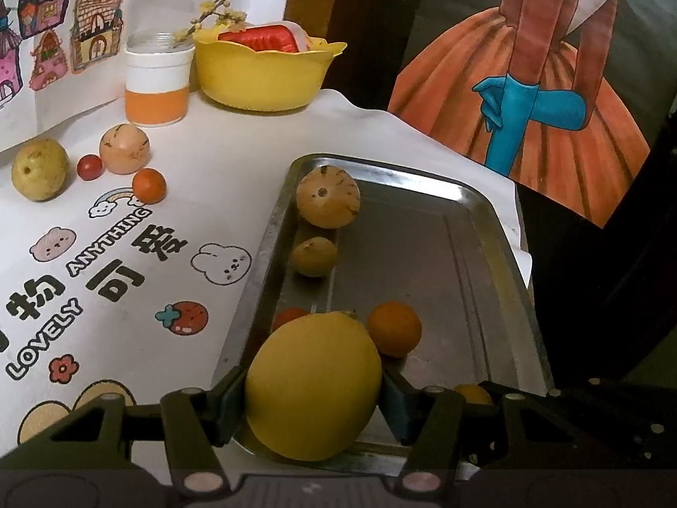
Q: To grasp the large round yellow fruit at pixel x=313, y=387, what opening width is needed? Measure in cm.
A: About 4.9cm across.
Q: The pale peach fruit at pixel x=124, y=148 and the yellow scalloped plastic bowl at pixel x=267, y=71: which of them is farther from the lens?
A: The yellow scalloped plastic bowl, I'd say.
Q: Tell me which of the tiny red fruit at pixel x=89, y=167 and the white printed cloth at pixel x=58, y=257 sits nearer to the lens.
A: Going with the white printed cloth.
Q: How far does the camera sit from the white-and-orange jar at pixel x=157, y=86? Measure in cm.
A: Looks like 34.4cm.
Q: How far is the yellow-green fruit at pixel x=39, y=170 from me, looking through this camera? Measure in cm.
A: 22.6cm or so.
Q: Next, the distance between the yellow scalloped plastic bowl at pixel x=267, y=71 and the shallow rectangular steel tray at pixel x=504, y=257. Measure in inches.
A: It comes to 12.7in.
